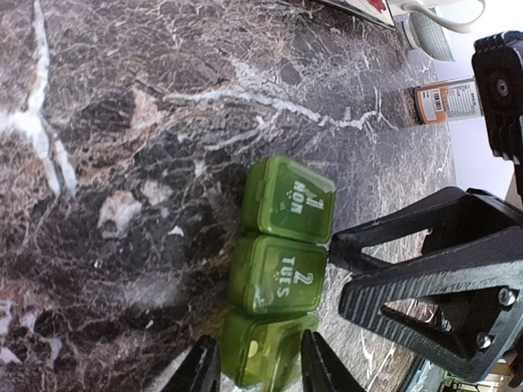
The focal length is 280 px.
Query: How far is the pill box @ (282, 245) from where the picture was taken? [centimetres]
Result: 9.8 centimetres
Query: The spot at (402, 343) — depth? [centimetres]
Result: 8.6 centimetres
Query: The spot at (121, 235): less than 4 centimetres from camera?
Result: No
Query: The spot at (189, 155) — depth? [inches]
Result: 4.0 inches
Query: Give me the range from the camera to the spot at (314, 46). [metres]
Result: 0.159 metres
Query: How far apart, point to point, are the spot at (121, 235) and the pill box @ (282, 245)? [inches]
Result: 2.2 inches
